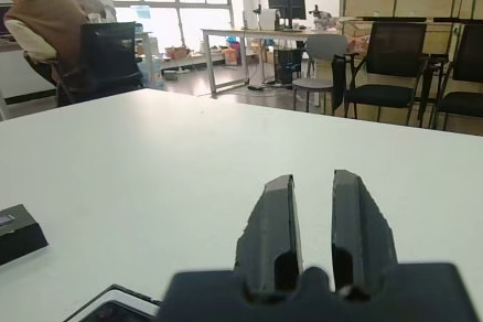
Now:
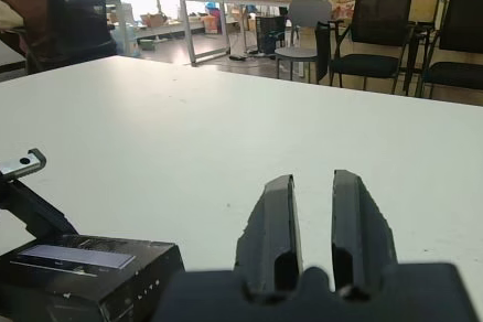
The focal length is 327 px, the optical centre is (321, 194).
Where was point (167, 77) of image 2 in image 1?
[194, 110]
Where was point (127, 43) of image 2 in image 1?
[152, 74]
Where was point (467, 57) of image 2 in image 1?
[481, 88]
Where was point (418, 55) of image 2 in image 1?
[432, 86]
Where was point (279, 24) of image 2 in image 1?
[296, 56]
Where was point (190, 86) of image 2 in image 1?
[216, 119]
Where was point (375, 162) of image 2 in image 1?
[400, 196]
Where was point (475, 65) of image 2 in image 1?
out of view
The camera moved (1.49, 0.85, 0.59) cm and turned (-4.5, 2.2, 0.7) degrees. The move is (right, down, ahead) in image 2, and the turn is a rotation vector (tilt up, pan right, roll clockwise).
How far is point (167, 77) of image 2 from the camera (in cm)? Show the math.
Match in image 1: (194, 110)
Lens distortion: small
Corrected for the turn = (194, 110) rotated by (4.5, -2.2, -0.7) degrees = (175, 82)
Shift in x = 175 − 167 = 8 px, too small to triangulate
Depth by eye ≈ 69.1 cm
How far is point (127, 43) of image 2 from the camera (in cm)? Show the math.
Match in image 1: (152, 74)
Lens distortion: small
Corrected for the turn = (152, 74) rotated by (4.5, -2.2, -0.7) degrees = (128, 43)
Shift in x = 128 − 127 = 1 px, too small to triangulate
Depth by eye ≈ 332.1 cm
